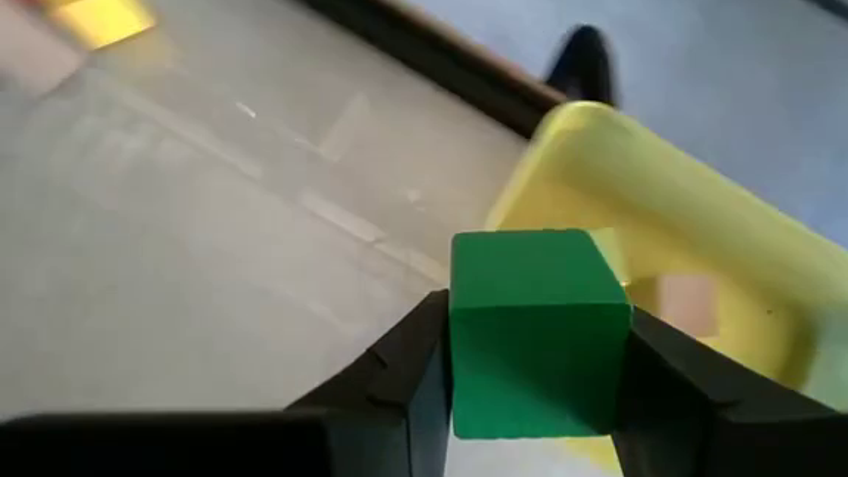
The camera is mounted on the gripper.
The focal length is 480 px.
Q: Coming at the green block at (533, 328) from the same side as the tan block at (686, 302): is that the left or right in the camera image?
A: right
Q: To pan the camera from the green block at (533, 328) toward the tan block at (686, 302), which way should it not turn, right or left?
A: left
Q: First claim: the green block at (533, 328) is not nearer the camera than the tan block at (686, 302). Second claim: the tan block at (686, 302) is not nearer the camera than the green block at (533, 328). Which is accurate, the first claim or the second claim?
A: the second claim
